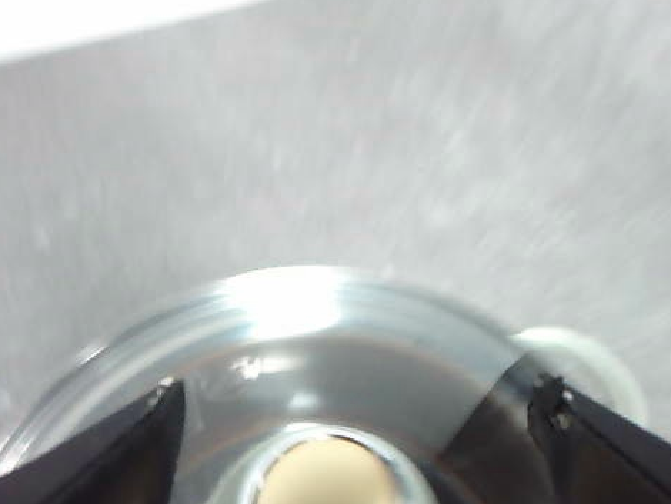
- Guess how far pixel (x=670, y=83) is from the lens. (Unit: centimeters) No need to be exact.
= 61
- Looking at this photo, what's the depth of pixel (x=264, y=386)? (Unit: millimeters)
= 290
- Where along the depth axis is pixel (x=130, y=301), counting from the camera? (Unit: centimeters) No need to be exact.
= 43
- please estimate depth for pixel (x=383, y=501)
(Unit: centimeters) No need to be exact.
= 17
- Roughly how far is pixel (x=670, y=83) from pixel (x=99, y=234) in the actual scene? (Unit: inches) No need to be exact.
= 21
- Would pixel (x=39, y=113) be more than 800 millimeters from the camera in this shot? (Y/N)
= N.
